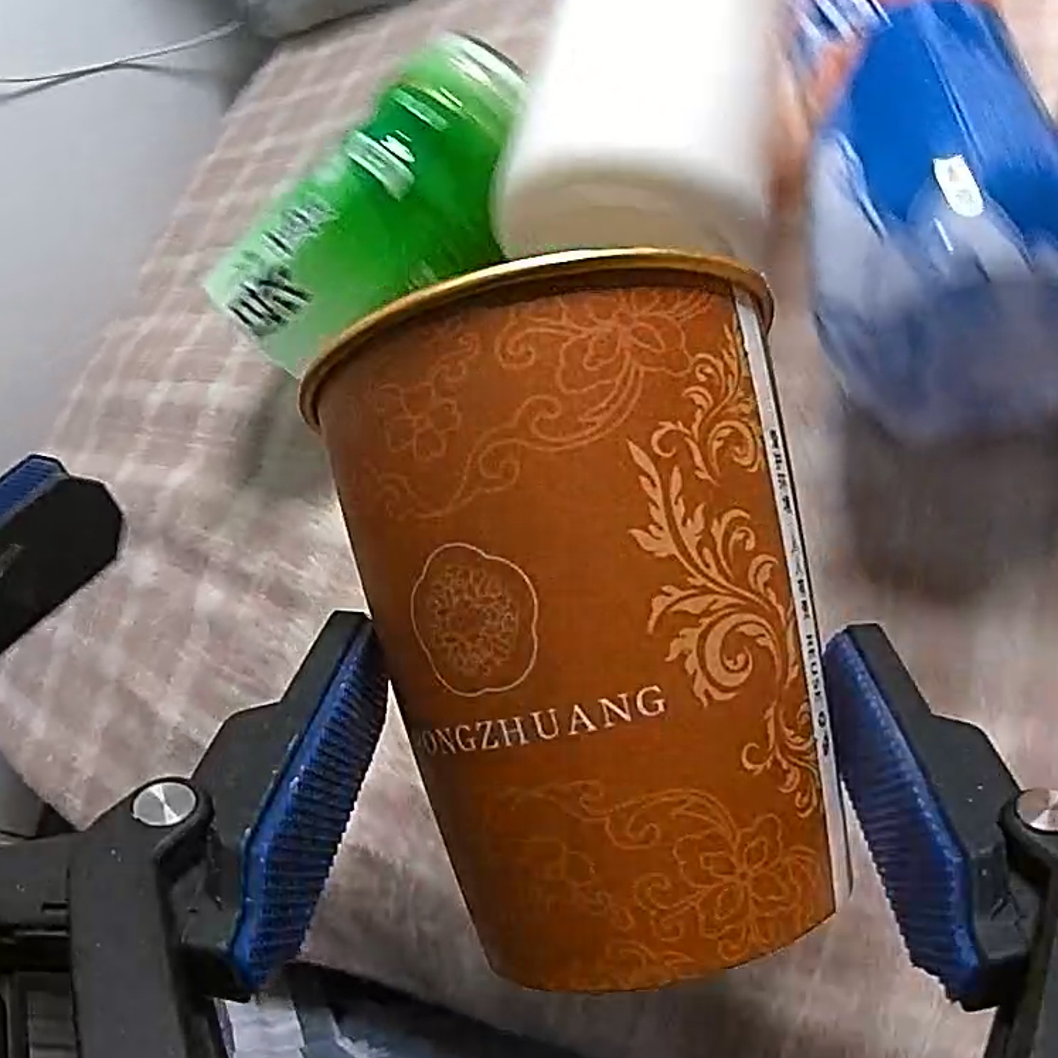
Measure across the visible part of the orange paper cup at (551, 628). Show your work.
Actual size ≈ 5.4 cm
Opposite edges: (386, 652), (809, 591)
Size in pixels = √((809 − 386)² + (652 − 591)²) = 427 px
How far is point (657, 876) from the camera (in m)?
0.09
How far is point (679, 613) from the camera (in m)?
0.10
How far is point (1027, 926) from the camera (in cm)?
6.2
